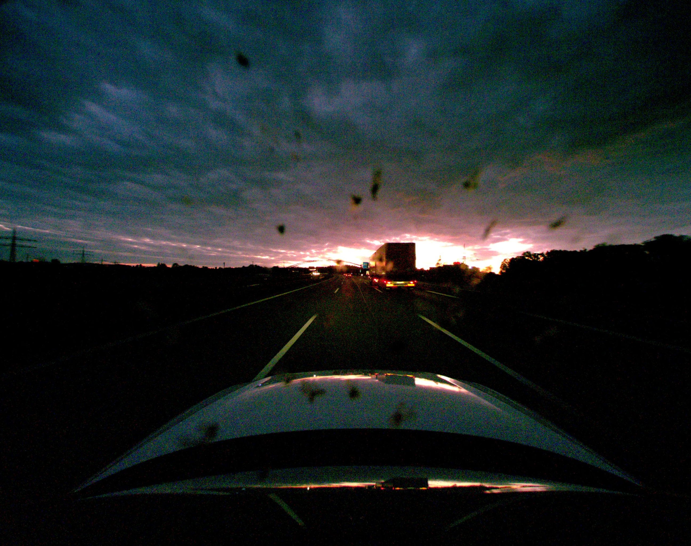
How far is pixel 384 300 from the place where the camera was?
13955 millimetres

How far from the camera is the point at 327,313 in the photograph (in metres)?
9.78

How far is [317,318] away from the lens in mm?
8708

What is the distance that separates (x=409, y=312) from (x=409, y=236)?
11.6 m

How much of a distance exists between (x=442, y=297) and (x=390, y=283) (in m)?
5.61

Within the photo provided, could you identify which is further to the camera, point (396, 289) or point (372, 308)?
point (396, 289)

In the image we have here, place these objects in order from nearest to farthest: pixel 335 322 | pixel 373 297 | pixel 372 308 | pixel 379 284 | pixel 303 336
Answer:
1. pixel 303 336
2. pixel 335 322
3. pixel 372 308
4. pixel 373 297
5. pixel 379 284

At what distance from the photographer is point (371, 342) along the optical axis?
5556 mm

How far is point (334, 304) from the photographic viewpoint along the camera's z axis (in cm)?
1249

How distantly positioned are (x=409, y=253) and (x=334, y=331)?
14714 millimetres

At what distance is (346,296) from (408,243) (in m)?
7.08

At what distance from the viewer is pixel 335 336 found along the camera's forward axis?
6.09 metres

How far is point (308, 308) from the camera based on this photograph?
1096 centimetres

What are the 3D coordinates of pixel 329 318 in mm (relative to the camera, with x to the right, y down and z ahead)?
(-688, 1572, 8708)

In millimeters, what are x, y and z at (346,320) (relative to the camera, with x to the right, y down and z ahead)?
(-129, 1529, 8111)

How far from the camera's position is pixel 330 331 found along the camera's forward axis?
670 centimetres

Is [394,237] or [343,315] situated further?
[394,237]

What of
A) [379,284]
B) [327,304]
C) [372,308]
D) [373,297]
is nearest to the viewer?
[372,308]

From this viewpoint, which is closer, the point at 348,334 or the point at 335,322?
the point at 348,334

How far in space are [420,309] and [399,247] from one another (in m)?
10.4

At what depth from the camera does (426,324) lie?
24.0 ft

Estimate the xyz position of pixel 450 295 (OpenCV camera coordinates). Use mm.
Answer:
(6354, 1488, 16377)

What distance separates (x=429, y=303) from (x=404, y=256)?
833 centimetres
